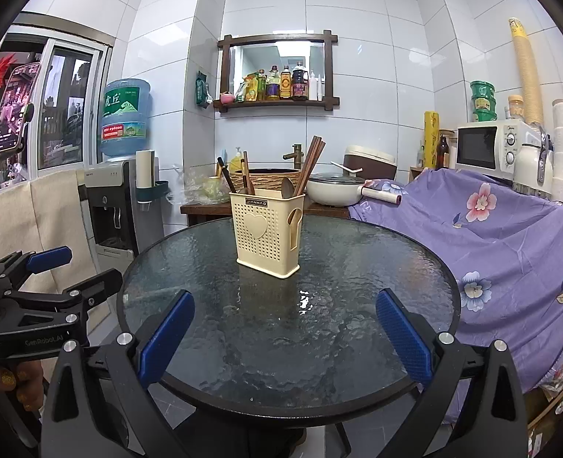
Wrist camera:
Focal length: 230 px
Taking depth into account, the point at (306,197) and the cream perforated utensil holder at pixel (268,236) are 31.1 in apart.
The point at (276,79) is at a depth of 44.8 in.
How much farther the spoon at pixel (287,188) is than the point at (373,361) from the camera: 7.8 in.
